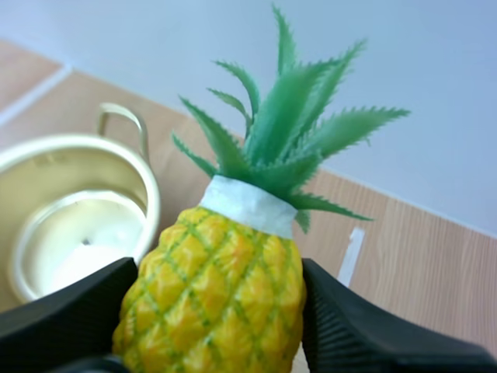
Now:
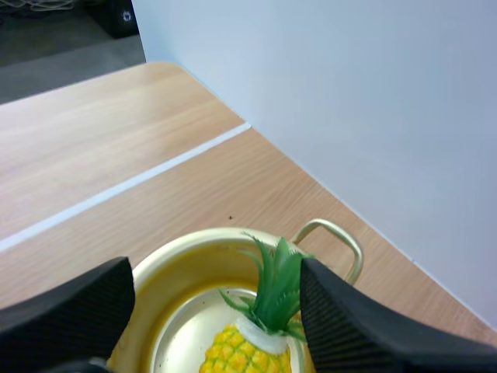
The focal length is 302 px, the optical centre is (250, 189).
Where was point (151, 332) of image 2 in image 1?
[7, 248]
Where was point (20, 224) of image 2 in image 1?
out of view
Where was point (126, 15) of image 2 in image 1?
out of view
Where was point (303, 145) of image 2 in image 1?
[116, 68]
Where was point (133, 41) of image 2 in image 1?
out of view
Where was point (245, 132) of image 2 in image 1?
[69, 76]
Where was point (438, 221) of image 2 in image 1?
[219, 85]
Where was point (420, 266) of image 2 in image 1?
[235, 130]
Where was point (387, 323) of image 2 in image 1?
on the gripper
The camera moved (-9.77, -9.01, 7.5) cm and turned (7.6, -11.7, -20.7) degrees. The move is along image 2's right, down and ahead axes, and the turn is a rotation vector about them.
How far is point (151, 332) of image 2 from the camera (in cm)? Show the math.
Match in image 1: (7, 248)
Lens distortion: small
Corrected for the turn = (7, 248) rotated by (-7.6, 11.7, 20.7) degrees = (81, 209)
Shift in y = 209 - 332 = -123 px
Pixels from centre = 209 - 189 = 20 px
Depth = (focal length * move down - pixels from centre * move ahead) / shift = (302 * (-9.01) - 20 * 7.5) / (-123) = (-2721.02 - 150) / (-123) = -2871.02 / (-123) = 23.3 cm
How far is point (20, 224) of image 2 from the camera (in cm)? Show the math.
Match in image 1: out of view, so can't triangulate
Estimated depth: about 29.5 cm
